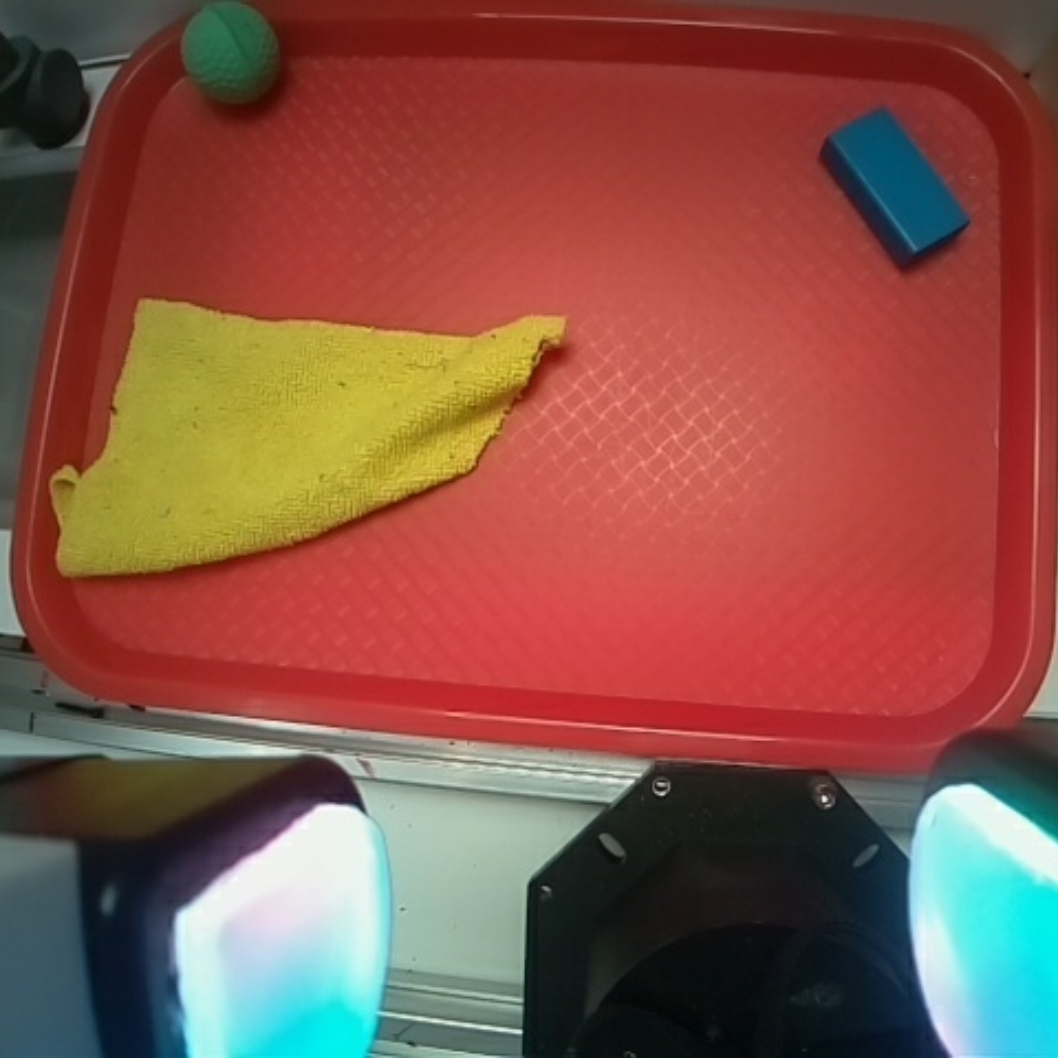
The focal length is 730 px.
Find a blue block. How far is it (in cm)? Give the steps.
Location: (895, 186)
Edges: (848, 124), (938, 246)
Size in the image = sqrt((938 - 848)^2 + (246 - 124)^2) = 152 px
True size: about 7.3 cm
Depth = focal length * true size / size in the image = 730 * 7.3 / 152 = 35.1 cm
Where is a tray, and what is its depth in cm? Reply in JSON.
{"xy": [616, 717], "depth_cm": 31.4}
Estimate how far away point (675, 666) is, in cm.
32.7
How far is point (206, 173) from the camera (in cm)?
35.3
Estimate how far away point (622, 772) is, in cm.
32.9
